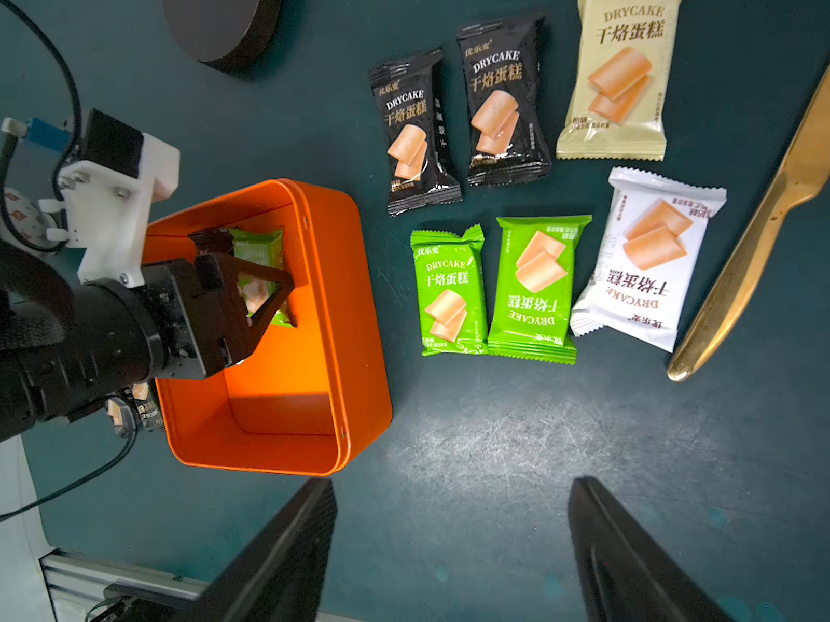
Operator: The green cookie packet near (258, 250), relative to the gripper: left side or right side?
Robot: left
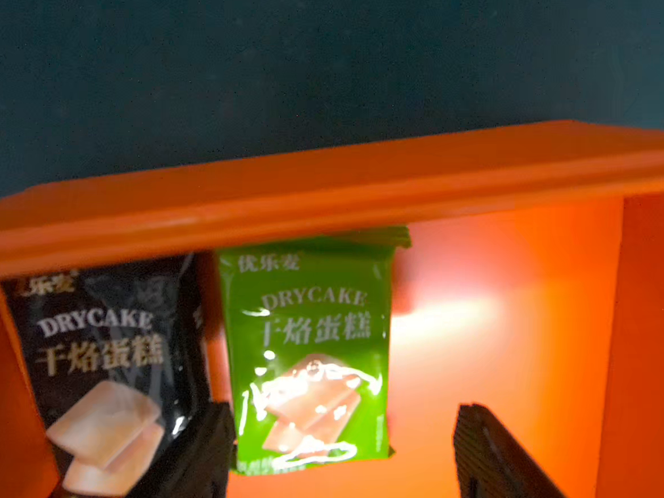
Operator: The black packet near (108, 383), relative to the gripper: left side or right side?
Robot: left
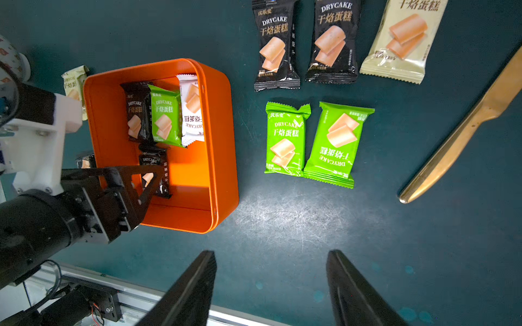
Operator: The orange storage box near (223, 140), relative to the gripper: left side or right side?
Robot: left
